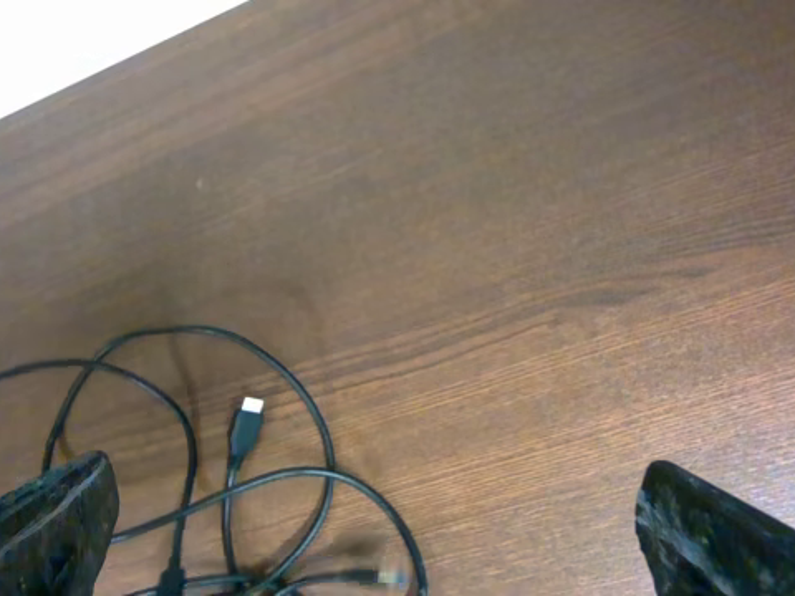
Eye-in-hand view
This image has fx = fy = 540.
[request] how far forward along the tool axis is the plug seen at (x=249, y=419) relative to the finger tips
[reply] 24.7 cm
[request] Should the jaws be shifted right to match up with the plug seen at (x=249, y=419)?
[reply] no
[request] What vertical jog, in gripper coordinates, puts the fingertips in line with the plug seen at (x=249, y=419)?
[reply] down: 17.4 cm
